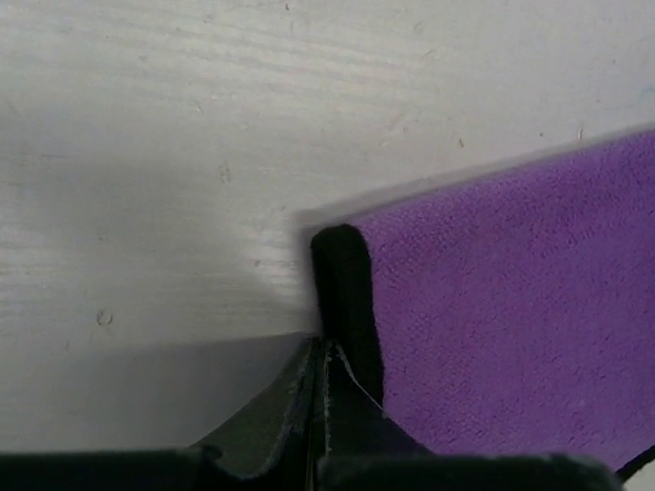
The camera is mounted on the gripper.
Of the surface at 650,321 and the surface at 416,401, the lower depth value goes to the surface at 416,401.
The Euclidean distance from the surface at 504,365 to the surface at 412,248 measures 6.1 cm.
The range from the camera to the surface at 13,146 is 11.3 cm.
